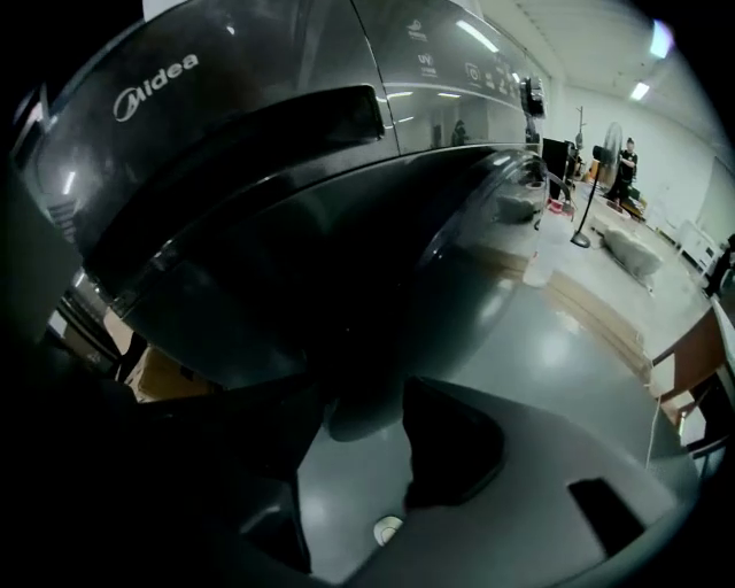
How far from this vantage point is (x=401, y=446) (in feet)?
1.593

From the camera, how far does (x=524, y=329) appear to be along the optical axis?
642mm

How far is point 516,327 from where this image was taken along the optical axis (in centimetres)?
65.5

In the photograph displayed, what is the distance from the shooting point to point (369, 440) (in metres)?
0.515

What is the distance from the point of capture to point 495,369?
567 mm

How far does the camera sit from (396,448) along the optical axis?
19.01 inches

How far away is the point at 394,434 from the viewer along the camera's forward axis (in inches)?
20.47
